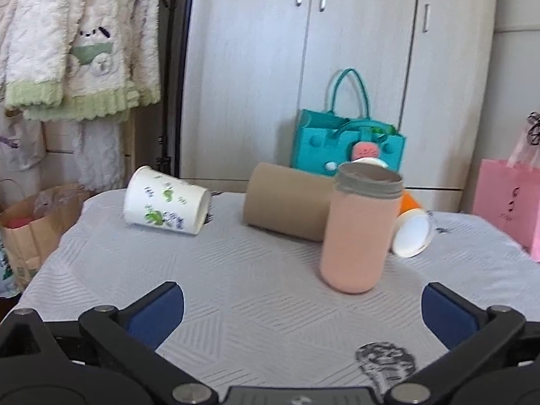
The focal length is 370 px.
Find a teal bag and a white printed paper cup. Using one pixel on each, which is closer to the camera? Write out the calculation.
Teal bag: at (325, 139), depth ≈ 93.6 cm
White printed paper cup: at (159, 200), depth ≈ 37.0 cm
Compare the depths: 37.0 < 93.6
Answer: white printed paper cup
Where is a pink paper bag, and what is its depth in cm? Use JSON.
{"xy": [514, 198], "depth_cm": 98.4}
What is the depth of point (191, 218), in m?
0.377
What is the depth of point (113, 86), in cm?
69.1
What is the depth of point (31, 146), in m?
1.010
